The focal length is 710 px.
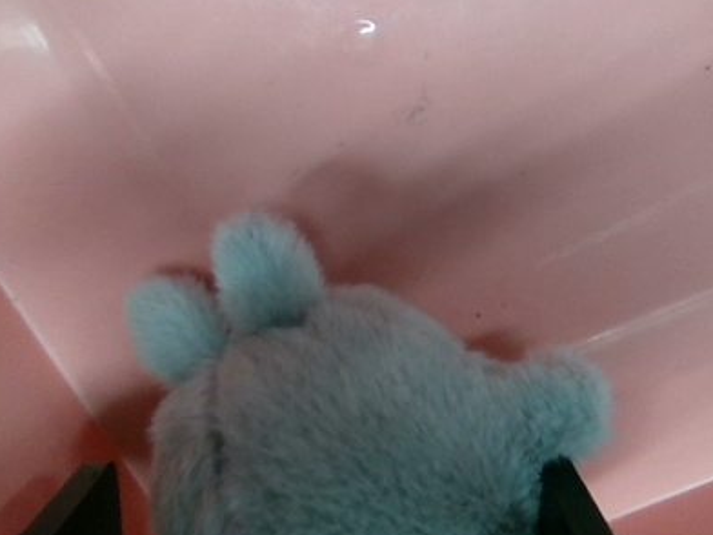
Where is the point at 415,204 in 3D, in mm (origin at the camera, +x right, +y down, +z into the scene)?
(14, -15, 169)

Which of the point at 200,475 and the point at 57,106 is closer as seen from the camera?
the point at 200,475

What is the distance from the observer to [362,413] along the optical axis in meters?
0.137

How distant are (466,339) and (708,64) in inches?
3.43

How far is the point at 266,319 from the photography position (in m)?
0.153

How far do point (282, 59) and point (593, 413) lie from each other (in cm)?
10.2

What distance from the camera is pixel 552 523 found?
13.4 cm

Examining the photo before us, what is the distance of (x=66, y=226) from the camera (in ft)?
0.569

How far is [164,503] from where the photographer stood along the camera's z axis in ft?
0.472

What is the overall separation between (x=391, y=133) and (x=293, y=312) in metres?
0.047

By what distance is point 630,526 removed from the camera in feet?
0.655

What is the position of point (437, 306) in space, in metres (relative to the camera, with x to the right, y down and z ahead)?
(0.020, 0.010, 0.179)

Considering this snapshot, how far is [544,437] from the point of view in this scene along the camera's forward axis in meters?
0.141

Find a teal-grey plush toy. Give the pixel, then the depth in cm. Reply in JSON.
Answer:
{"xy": [370, 486], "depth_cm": 13.3}

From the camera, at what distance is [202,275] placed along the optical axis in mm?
177

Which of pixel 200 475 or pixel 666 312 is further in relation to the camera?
pixel 666 312

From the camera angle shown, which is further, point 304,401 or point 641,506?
point 641,506

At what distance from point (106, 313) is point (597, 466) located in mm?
138
